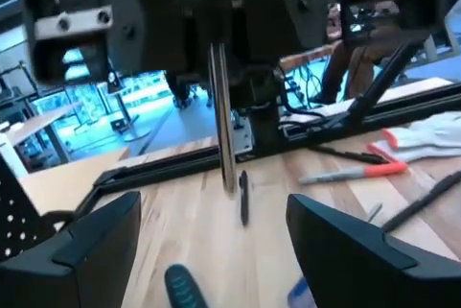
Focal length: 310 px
The forward distance from the fingertips along the approach axis to the thin shaft located at <217, 59> is 39 millimeters.
The remaining forward travel before the fingers are even with the orange-capped pen is 276 millimeters.
The side offset from the fingertips to the orange-capped pen works out to 259 millimeters right.
To face the thin shaft located at <217, 59> head-on, the hand should translate 2 millimeters right and 48 millimeters up.
